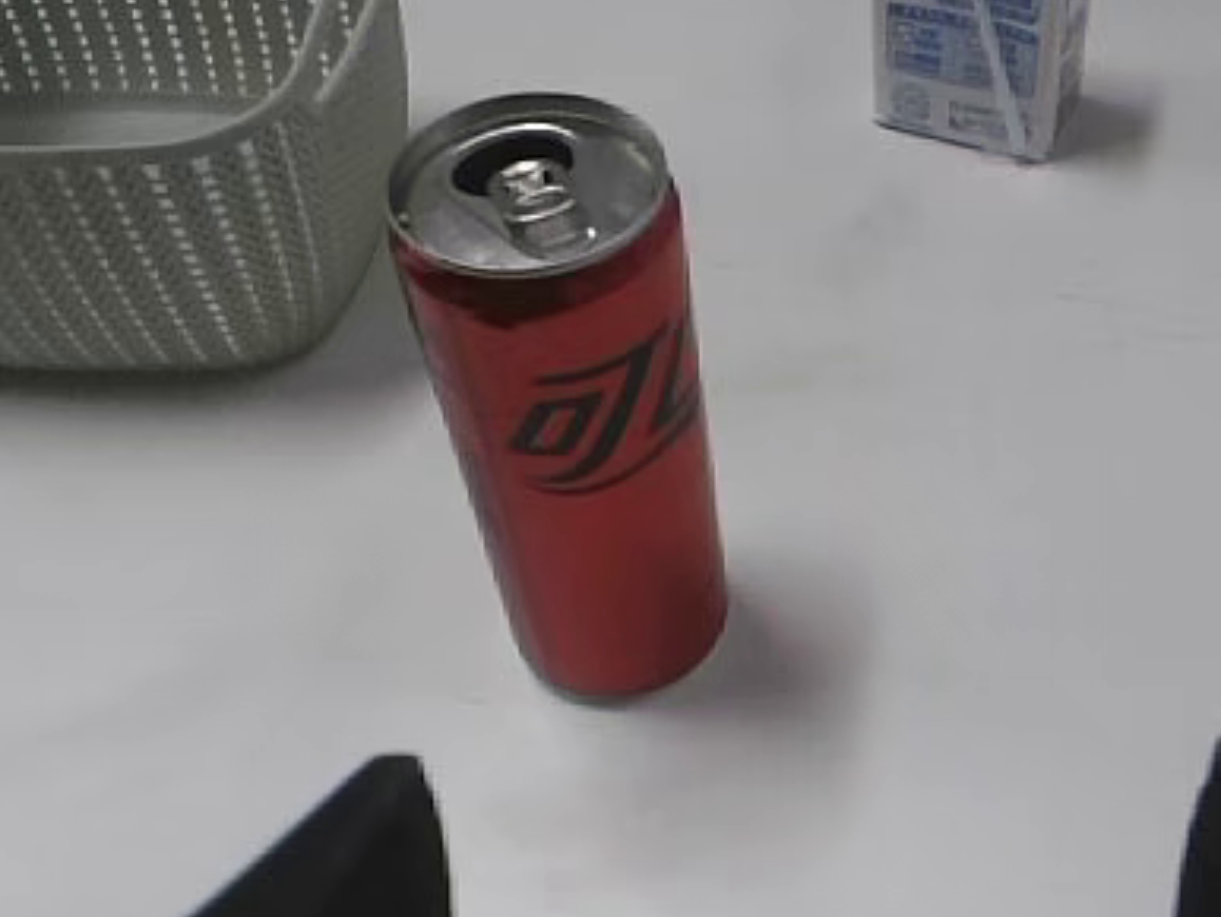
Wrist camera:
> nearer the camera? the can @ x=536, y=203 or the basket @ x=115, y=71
can
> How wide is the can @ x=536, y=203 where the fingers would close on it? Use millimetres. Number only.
52
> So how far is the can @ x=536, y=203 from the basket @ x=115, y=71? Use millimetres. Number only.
343
